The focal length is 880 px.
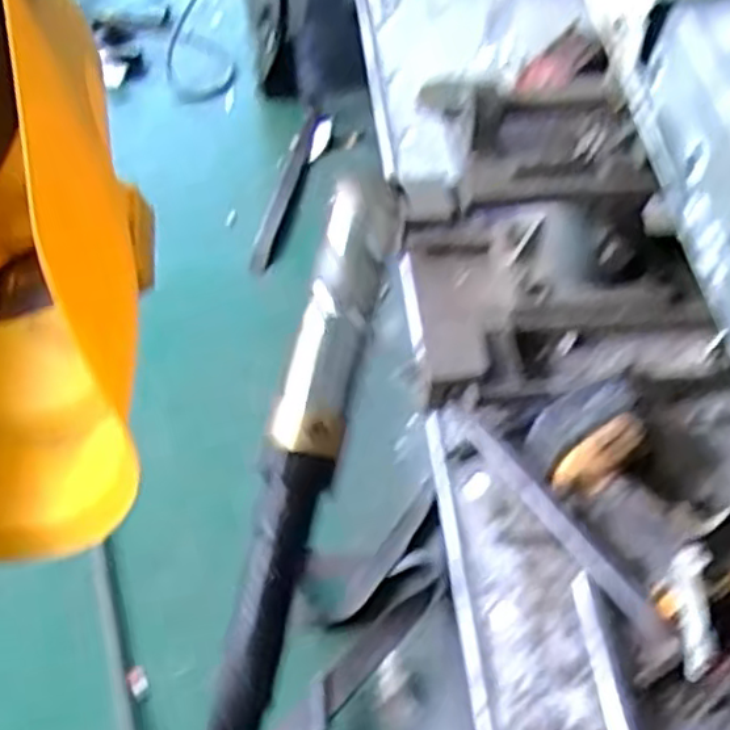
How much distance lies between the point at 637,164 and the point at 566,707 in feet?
1.75

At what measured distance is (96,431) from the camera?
494mm

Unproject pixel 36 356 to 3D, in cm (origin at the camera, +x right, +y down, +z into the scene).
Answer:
(-19.9, -0.5, 51.1)

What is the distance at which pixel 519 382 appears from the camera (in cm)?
102.9

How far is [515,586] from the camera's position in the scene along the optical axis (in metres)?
0.92

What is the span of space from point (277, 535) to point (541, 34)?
53.58 inches

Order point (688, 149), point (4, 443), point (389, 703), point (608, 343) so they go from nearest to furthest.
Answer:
point (4, 443)
point (688, 149)
point (608, 343)
point (389, 703)

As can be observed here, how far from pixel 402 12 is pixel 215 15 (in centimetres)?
119.9

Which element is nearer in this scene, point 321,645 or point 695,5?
point 695,5

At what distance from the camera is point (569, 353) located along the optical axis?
1.10 m

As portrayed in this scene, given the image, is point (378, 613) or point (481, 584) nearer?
point (481, 584)

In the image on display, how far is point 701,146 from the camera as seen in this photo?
2.333 ft

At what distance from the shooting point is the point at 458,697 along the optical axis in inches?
54.41

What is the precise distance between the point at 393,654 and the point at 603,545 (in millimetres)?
559

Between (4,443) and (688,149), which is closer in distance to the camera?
(4,443)

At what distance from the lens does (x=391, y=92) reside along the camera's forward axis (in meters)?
1.45

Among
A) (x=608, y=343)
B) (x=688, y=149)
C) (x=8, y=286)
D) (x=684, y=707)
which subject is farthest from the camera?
(x=608, y=343)

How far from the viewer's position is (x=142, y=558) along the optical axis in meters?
1.54

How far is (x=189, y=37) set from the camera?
2.74 meters

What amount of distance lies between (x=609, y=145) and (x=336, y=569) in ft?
2.96

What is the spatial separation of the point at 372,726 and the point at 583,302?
2.369 ft

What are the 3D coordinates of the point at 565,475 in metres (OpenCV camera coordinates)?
(0.207, 0.117, 0.952)

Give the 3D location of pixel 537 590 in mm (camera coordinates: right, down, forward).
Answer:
(173, 230, 919)
